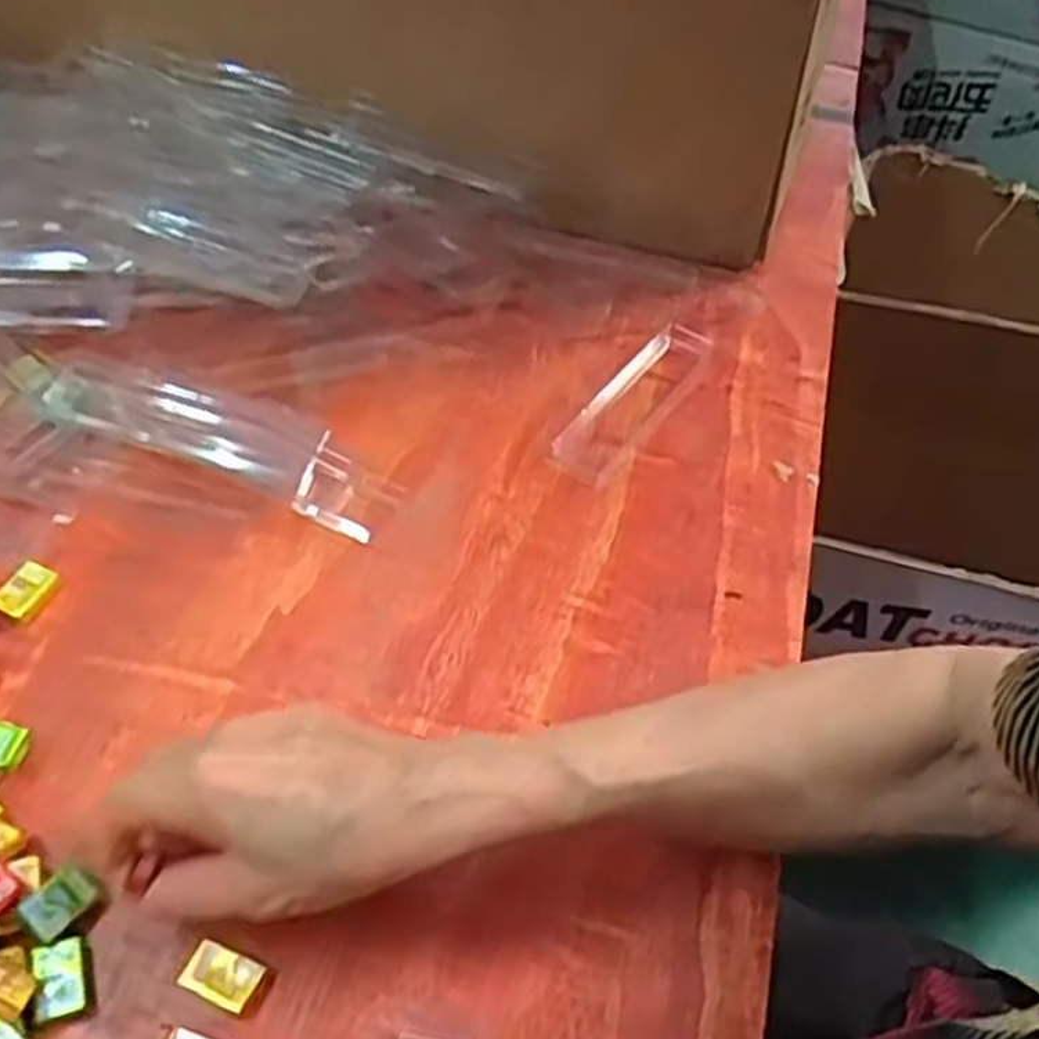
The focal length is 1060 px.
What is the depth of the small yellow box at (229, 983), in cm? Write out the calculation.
Edge pixels: (189, 957), (261, 997)
Physical span: about 2.9 cm
Apparent span = sqrt((261 - 189)^2 + (997 - 957)^2) = 82 px
Depth = focal length * physical span / apparent span = 1060 * 2.9 / 82 = 37.5 cm
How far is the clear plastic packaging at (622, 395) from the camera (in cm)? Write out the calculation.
Edge pixels: (700, 334), (567, 472)
Physical span: about 10.5 cm
Apparent span = sqrt((700 - 567)^2 + (472 - 334)^2) = 192 px
Depth = focal length * physical span / apparent span = 1060 * 10.5 / 192 = 58.0 cm
